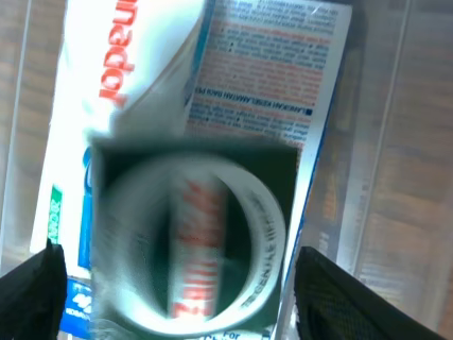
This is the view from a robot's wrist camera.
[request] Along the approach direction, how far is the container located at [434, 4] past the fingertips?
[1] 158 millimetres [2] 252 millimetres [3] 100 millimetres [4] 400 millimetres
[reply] [3]
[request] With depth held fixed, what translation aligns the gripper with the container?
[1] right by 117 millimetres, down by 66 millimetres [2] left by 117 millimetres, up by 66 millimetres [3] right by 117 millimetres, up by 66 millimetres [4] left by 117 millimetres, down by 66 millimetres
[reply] [3]
